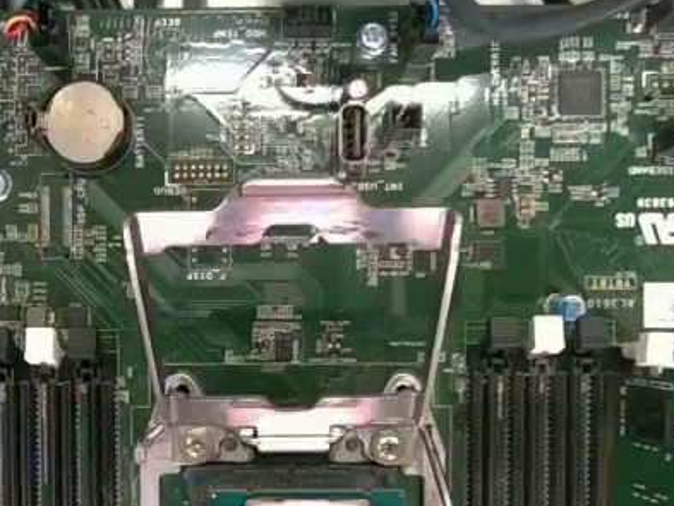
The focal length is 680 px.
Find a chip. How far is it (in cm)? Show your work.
Position in the image: (580, 98)
Endpoints: (581, 69), (581, 115)
Apparent span = 115 - 69 = 46 px
Real span: about 1.2 cm
Distance = focal length * real span / apparent span = 680 * 1.2 / 46 = 17.7 cm
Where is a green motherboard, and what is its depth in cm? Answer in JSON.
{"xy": [626, 167], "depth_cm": 16.8}
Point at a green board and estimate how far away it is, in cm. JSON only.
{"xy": [542, 141], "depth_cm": 16.9}
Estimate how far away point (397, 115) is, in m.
0.163
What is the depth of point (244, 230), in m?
0.172
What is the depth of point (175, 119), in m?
0.170
